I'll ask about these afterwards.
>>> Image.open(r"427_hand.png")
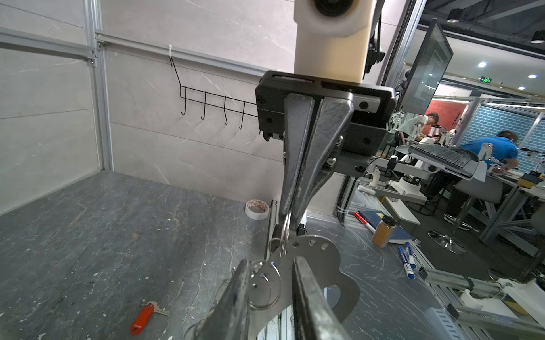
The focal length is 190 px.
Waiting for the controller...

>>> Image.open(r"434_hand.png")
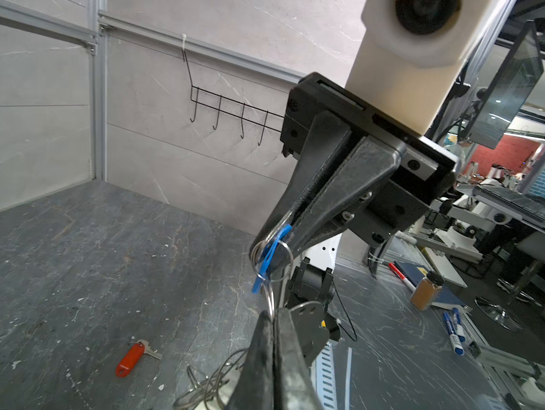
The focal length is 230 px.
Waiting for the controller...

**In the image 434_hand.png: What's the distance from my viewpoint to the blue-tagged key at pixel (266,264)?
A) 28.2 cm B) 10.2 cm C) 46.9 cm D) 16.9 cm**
B) 10.2 cm

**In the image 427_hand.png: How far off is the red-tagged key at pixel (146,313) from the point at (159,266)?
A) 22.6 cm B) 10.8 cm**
B) 10.8 cm

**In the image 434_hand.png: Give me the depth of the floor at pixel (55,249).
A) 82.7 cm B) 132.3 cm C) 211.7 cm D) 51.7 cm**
D) 51.7 cm

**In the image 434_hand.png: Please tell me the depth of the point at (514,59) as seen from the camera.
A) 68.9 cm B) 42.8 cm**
B) 42.8 cm

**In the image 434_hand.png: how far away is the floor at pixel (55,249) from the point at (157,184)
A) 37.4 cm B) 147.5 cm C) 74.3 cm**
A) 37.4 cm

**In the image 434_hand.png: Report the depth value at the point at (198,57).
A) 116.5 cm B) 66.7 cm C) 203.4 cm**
B) 66.7 cm

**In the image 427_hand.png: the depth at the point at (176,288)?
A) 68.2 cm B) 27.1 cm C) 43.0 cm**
C) 43.0 cm

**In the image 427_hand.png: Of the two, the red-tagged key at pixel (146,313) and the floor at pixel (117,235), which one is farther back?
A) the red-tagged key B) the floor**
B) the floor

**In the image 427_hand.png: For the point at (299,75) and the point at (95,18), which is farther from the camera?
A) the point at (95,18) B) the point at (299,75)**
A) the point at (95,18)

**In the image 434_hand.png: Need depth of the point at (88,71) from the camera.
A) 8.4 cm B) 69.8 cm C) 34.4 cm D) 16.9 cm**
B) 69.8 cm

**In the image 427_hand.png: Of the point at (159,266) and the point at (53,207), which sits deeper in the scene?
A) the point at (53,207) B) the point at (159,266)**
A) the point at (53,207)

